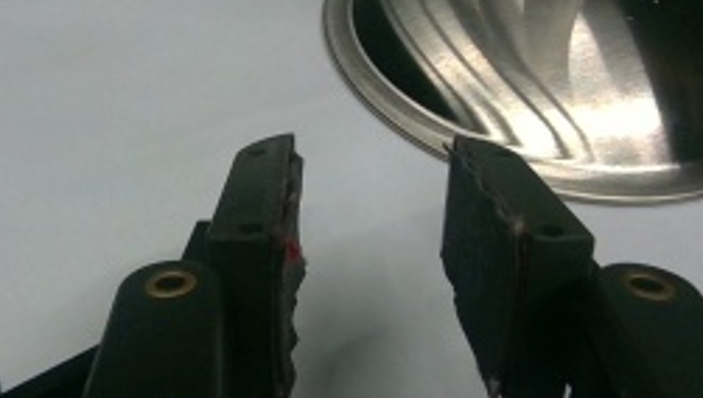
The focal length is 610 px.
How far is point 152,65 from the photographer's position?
177 millimetres

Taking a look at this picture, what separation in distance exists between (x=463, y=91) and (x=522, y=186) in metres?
0.089

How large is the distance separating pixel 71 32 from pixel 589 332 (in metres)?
0.177

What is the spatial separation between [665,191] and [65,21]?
0.182m

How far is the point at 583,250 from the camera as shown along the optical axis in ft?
0.243

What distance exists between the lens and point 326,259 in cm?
13.9

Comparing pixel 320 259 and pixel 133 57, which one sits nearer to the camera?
pixel 320 259

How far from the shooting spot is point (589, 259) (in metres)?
0.075

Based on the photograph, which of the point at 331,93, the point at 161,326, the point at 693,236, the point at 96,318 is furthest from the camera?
the point at 331,93

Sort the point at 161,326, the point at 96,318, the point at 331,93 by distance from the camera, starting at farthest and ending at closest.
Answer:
the point at 331,93, the point at 96,318, the point at 161,326

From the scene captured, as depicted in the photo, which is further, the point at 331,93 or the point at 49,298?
the point at 331,93

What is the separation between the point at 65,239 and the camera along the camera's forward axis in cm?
13.8

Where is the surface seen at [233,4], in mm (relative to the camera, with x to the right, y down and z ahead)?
(-40, -65, 199)

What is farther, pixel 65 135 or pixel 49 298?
pixel 65 135

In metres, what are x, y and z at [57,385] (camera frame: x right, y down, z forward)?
(-0.031, 0.020, 0.063)

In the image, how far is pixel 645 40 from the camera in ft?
0.614

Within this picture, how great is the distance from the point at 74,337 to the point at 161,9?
0.382 feet

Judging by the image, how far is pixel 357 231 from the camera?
0.145 metres

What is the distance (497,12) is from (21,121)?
0.474 feet

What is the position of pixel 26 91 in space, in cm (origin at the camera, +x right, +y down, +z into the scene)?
(-9.3, -3.1, 16.8)

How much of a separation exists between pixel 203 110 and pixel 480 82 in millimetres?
78

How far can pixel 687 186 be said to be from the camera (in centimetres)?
15.7

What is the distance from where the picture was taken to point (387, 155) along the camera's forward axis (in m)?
0.160
